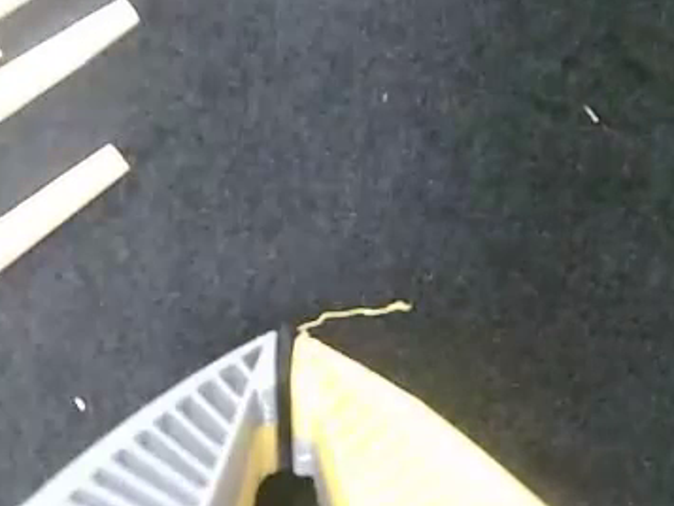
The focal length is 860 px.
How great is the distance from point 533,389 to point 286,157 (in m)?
0.06

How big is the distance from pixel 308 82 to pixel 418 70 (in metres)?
0.02

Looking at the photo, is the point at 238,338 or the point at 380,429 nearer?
the point at 380,429

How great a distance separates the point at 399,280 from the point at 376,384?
25 mm

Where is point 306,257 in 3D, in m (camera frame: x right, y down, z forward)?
(-0.005, 0.001, 0.133)

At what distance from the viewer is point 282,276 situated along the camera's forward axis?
0.13m

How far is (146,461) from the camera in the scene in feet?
0.33

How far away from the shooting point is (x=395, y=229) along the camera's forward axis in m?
0.14

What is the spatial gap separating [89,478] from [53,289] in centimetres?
3.7

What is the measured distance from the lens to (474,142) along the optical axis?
5.44 inches

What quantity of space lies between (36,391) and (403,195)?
6.2 cm

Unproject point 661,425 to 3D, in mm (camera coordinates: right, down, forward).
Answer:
(55, 29, 147)

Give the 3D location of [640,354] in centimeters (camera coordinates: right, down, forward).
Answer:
(5.1, 1.7, 14.6)

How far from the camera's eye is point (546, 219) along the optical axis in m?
0.14

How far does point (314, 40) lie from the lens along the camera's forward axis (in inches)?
5.19

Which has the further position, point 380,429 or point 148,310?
point 148,310

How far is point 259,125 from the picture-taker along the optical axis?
0.428ft

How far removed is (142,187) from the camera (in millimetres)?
127

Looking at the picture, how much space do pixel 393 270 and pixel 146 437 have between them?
1.92 inches

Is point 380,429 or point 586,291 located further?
point 586,291

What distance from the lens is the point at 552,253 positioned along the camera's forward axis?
0.465 feet
